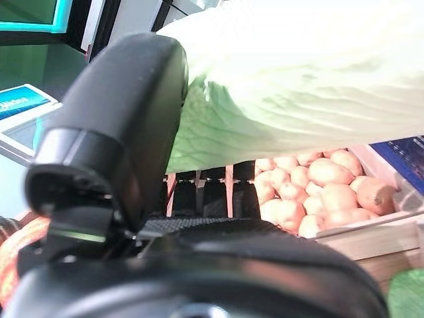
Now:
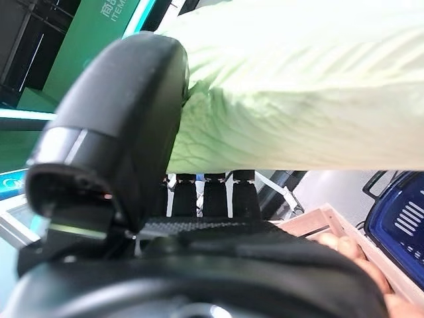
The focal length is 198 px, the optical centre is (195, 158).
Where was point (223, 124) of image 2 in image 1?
moved
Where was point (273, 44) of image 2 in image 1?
out of view
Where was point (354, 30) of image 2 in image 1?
out of view
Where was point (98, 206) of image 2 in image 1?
on the gripper
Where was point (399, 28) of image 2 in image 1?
out of view
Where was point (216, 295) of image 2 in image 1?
on the gripper
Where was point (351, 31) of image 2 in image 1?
out of view
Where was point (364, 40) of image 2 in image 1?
out of view
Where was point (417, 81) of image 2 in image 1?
out of view
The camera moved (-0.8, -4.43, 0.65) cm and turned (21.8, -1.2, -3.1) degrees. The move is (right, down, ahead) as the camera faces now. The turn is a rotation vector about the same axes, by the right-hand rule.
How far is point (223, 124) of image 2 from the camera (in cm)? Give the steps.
Same point in image 1: it moved, so can't triangulate
Depth: about 9.7 cm
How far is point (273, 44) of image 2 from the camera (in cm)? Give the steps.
Same point in image 1: out of view, so can't triangulate
Depth: about 9.4 cm
